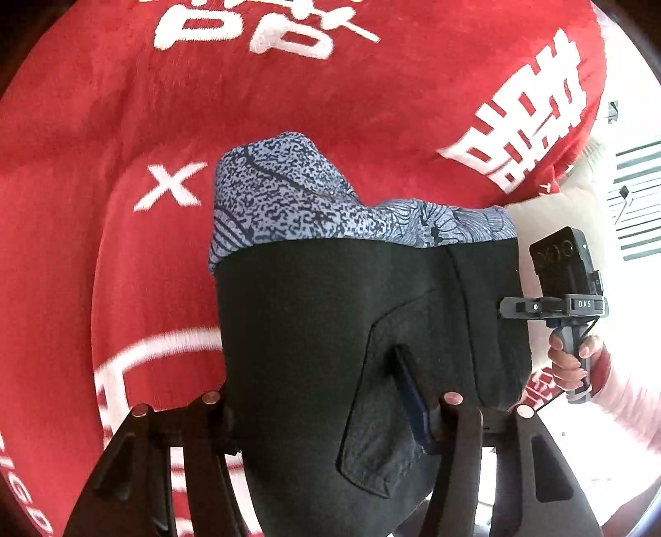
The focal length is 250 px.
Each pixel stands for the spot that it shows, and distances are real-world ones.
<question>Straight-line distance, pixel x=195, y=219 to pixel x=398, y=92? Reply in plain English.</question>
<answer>From pixel x=195, y=219 to pixel x=398, y=92 it is 220 mm.</answer>
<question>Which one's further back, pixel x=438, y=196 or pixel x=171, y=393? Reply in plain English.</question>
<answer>Comparing pixel x=171, y=393 and pixel x=438, y=196, the more distant object is pixel x=438, y=196.</answer>
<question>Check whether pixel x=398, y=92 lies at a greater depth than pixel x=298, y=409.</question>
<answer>Yes</answer>
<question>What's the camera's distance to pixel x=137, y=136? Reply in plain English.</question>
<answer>By my estimate, pixel x=137, y=136 is 154 mm from the camera.</answer>
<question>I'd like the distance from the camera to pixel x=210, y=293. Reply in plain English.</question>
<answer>By my estimate, pixel x=210, y=293 is 179 mm from the camera.</answer>
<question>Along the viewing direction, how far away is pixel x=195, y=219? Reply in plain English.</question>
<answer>The photo places pixel x=195, y=219 at a depth of 191 mm.</answer>
